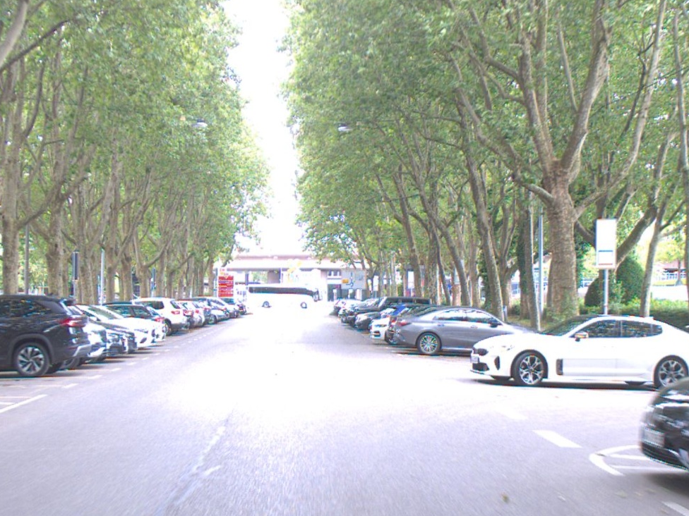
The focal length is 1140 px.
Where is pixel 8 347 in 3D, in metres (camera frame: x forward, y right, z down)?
(23.18, -6.88, 1.73)

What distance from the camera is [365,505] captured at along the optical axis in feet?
28.1

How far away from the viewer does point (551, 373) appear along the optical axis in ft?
72.1

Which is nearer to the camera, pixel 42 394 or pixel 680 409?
pixel 680 409

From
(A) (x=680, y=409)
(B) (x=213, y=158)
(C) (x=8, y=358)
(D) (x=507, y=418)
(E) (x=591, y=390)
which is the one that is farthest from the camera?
(B) (x=213, y=158)

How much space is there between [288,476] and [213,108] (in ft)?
173

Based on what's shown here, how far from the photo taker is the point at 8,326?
76.0 ft

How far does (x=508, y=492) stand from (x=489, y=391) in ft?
35.6

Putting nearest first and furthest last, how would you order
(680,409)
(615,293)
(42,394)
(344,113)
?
(680,409), (42,394), (344,113), (615,293)

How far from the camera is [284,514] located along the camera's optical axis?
810cm

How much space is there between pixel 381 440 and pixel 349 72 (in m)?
24.8

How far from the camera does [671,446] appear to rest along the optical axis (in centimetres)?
957

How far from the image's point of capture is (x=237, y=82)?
63597 millimetres

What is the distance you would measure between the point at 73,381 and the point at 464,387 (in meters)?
7.68

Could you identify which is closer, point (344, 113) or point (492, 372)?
point (492, 372)

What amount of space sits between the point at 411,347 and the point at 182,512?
83.8ft

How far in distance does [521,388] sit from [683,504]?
12.5 m

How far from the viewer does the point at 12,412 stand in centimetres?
1604

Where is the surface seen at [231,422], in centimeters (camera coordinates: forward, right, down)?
(1422, -141, 197)

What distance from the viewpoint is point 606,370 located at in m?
22.2

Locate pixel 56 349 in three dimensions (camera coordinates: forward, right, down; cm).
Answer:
(2320, -589, 180)

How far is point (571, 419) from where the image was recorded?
1553 cm

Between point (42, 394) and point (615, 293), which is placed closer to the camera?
point (42, 394)
